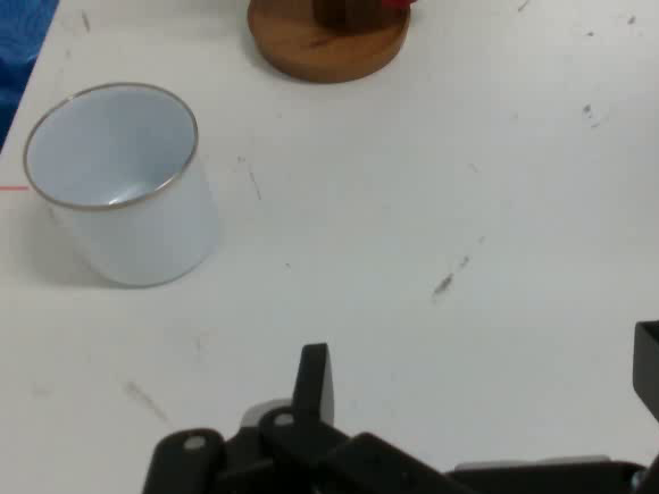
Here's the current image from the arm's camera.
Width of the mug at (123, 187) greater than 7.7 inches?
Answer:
No
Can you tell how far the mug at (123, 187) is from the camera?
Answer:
20.5 inches
